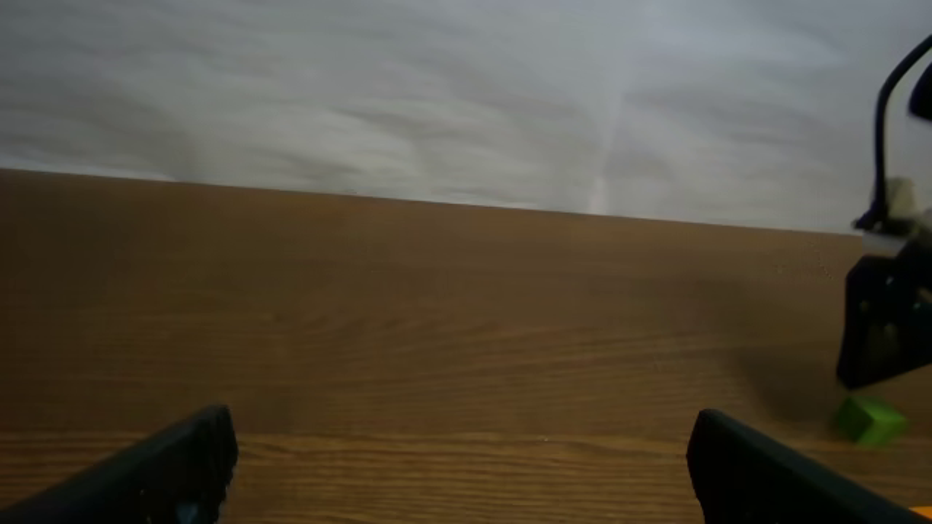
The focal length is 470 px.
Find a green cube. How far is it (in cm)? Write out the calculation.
Position in the image: (871, 422)
Endpoints: (856, 441), (884, 402)
Apparent size = sqrt((884 - 856)**2 + (441 - 402)**2) = 48 px
Physical size ~ 3.6 cm
Distance from the camera = focal length * physical size / apparent size = 470 * 3.6 / 48 = 35.2 cm
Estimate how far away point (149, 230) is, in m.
0.491
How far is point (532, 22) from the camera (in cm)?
53.8
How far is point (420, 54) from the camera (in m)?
0.548
